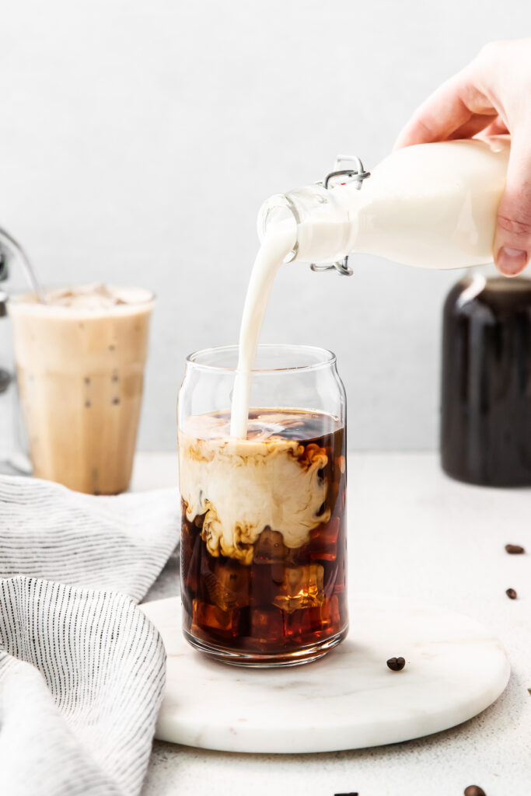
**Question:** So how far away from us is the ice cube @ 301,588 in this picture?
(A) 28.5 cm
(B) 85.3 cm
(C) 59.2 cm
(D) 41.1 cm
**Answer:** (C)

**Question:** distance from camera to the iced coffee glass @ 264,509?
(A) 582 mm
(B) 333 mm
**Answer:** (A)

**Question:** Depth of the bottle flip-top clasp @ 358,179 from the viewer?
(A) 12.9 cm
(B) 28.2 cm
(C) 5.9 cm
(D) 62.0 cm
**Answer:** (D)

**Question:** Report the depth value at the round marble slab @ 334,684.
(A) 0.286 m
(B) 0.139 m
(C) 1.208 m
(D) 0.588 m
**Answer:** (D)

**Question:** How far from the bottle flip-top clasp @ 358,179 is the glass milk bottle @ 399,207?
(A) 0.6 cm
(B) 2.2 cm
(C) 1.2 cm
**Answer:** (B)

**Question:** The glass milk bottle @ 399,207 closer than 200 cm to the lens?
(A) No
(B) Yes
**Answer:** (B)

